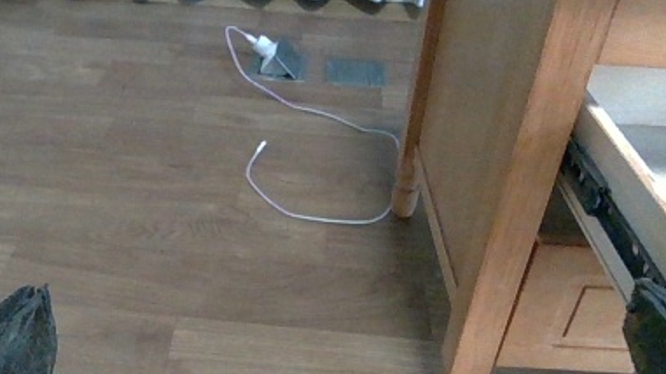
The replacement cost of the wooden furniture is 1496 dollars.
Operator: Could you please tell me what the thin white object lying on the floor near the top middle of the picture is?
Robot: A white charging cable
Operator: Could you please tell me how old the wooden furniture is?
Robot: I can't tell from the photo
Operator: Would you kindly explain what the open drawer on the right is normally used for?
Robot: It is normally used for storing things.
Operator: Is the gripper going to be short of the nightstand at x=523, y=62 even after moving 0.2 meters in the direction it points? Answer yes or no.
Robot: yes
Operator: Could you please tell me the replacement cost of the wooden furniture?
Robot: 1496 dollars
